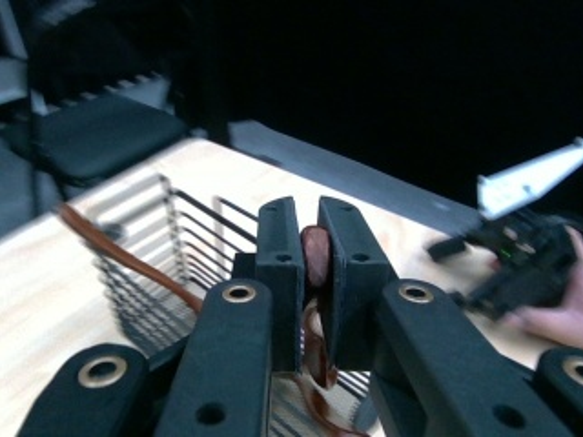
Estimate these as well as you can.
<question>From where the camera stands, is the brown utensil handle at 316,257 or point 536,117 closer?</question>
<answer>brown utensil handle at 316,257</answer>
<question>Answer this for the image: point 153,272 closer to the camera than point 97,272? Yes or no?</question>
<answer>Yes.</answer>
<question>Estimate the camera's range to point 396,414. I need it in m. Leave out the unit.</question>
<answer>0.069</answer>
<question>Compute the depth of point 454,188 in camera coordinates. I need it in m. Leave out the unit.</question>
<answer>1.392</answer>
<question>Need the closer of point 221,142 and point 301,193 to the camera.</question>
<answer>point 301,193</answer>
